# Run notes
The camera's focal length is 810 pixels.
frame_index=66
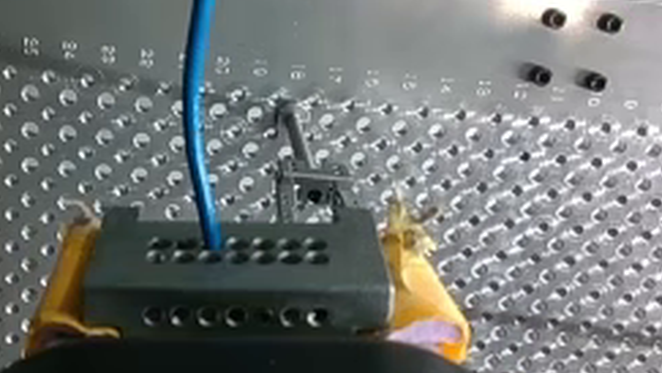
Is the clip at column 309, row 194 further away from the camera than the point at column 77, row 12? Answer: no
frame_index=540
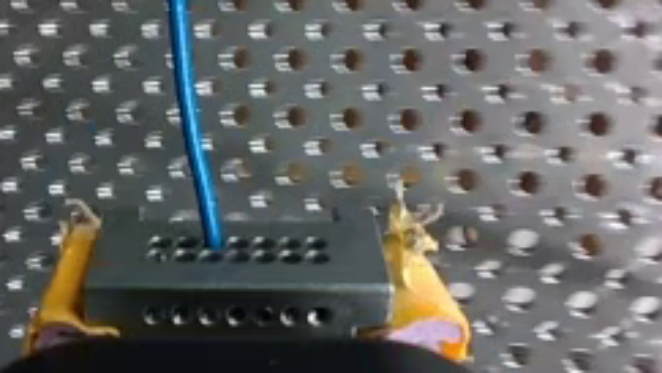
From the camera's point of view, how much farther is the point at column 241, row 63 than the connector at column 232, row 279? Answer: 18.0 centimetres
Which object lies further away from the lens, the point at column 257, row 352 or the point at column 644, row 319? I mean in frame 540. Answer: the point at column 644, row 319
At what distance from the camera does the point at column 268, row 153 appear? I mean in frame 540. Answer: 29.2 centimetres
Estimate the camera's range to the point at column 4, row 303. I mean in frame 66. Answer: 45.8 centimetres
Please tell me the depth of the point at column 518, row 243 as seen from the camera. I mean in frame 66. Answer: 48.8 centimetres
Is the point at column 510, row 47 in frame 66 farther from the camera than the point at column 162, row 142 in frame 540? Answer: yes
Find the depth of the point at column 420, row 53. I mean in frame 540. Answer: 28.1 centimetres
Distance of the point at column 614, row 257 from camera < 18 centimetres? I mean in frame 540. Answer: no
